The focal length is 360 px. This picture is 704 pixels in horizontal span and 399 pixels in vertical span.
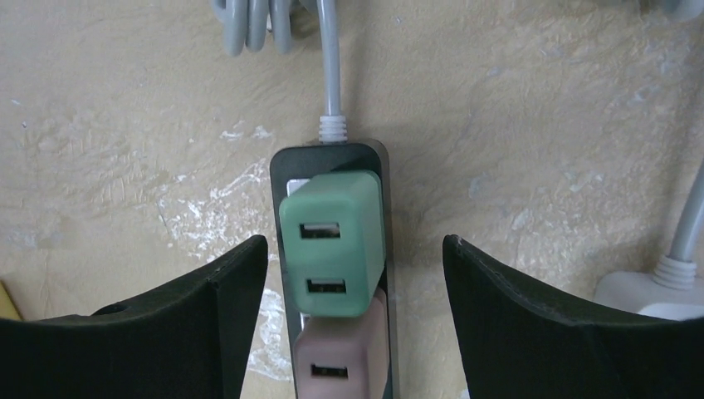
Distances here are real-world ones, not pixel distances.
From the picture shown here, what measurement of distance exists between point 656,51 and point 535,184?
0.233ft

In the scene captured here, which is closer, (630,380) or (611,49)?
(630,380)

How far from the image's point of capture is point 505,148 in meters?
0.17

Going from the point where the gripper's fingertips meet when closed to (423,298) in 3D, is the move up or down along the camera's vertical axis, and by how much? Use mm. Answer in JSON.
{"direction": "down", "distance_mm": 33}

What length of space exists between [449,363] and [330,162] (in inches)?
5.02

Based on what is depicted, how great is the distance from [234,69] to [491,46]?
123 mm

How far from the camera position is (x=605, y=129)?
0.519ft

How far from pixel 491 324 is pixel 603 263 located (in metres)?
0.11

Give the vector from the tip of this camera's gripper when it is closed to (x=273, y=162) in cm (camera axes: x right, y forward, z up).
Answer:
(-3.4, 0.0, 3.3)

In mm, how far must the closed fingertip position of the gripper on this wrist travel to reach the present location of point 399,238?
41

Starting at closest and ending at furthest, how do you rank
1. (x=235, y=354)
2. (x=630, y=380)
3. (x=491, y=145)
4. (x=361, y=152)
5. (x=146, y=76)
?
(x=630, y=380)
(x=235, y=354)
(x=361, y=152)
(x=491, y=145)
(x=146, y=76)

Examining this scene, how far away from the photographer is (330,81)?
0.514 ft

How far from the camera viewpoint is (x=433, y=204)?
177mm

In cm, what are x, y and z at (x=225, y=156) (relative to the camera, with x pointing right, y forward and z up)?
(-7.0, 19.0, 2.6)

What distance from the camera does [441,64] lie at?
0.16 meters

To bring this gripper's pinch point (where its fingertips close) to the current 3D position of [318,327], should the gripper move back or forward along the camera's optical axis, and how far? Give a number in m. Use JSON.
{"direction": "back", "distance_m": 0.027}

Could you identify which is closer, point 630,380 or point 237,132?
point 630,380

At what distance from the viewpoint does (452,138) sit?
0.557ft

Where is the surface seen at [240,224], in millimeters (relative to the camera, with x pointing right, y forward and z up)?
(-65, 196, -10)

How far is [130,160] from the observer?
7.86 inches

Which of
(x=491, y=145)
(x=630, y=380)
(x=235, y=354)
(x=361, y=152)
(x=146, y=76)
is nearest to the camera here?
(x=630, y=380)

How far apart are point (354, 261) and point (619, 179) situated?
5.20 inches

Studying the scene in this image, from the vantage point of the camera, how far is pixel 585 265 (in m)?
0.17

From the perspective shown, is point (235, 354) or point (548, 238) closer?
point (235, 354)

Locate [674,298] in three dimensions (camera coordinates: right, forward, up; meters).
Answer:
(0.127, 0.143, -0.037)

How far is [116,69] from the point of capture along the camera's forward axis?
0.19m
